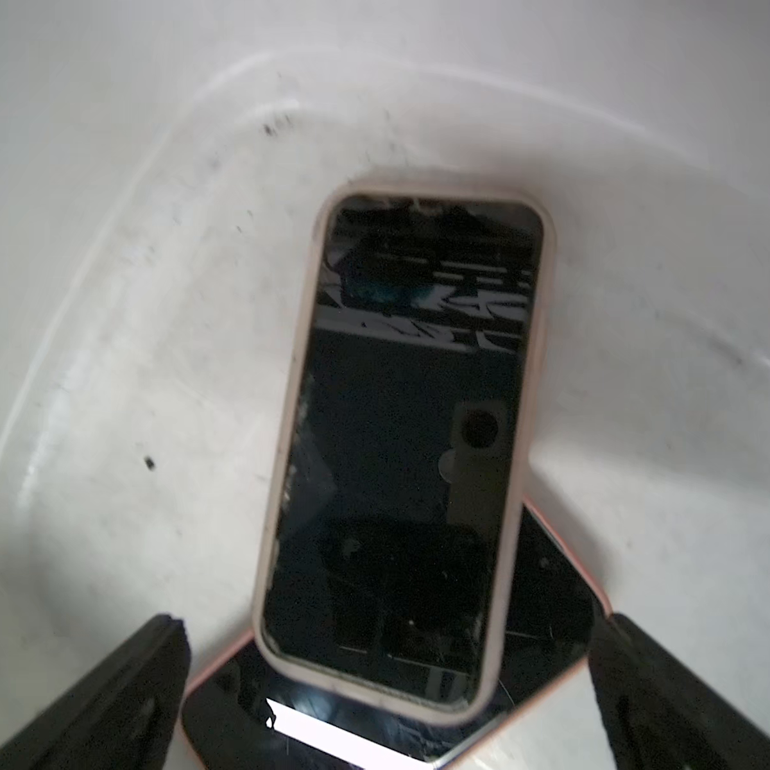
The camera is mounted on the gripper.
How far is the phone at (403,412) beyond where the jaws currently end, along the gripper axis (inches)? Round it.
2 inches
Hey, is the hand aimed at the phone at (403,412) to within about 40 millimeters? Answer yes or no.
yes
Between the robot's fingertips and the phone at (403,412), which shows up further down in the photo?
the robot's fingertips
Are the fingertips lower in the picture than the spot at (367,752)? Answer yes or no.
no
